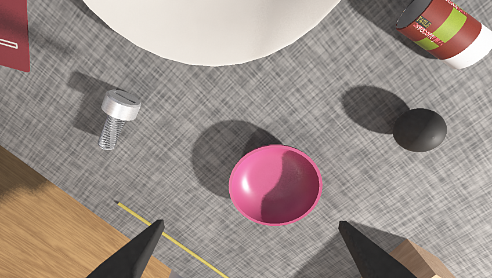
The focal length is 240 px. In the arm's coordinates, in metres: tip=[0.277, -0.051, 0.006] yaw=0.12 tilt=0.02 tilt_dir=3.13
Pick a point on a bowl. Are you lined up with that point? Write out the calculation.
Bowl: at (275, 185)
Going straight down, the gripper lands at: (253, 153)
Gap right in the image ~ 0.025 m
Gap up in the image ~ -0.046 m
Image right, in the arm's axes = (cos(yaw), sin(yaw)) = (cos(0.12), sin(0.12)) = (0.993, 0.120)
Image up, in the arm's axes = (-sin(yaw), cos(yaw)) = (-0.120, 0.993)
Move = gap right * image right + gap up * image up = 0.025 * (0.993, 0.120) + (-0.046) * (-0.120, 0.993) = (0.030, -0.043) m
Target = tip + move = (0.277, -0.051) + (0.030, -0.043) = (0.307, -0.094) m
Distance to move = sqrt(0.030**2 + (-0.043)**2) = 0.052 m
Lined up (within 0.02 m)? 0.052 >= 0.02, so no
